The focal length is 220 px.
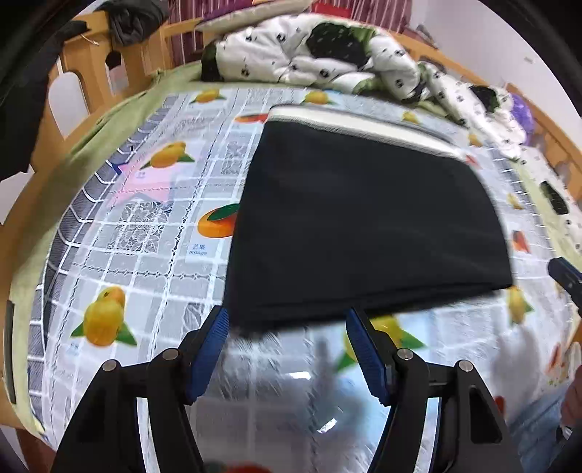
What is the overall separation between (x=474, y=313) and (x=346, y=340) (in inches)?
6.32

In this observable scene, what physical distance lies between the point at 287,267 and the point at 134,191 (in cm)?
24.0

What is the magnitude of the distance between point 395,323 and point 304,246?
0.341ft

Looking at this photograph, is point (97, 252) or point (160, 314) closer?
point (160, 314)

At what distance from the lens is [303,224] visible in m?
0.175

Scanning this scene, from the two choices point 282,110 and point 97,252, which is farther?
point 282,110

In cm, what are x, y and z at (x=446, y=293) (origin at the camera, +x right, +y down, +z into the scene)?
(13.4, 3.4, 15.1)

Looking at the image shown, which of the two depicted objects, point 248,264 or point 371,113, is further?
point 371,113

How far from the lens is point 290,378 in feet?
0.473

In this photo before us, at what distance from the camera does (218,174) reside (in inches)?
10.23

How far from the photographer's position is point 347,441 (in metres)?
0.116

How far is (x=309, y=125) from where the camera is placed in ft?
0.822

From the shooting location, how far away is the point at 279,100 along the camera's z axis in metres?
0.395

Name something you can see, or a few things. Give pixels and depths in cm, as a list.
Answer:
- folded pants (364, 226): 17.6 cm

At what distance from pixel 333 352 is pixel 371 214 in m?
0.119

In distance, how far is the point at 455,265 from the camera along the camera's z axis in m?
0.157

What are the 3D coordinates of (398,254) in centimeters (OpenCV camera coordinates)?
(8.7, 0.1, 16.1)

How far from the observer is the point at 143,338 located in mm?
150
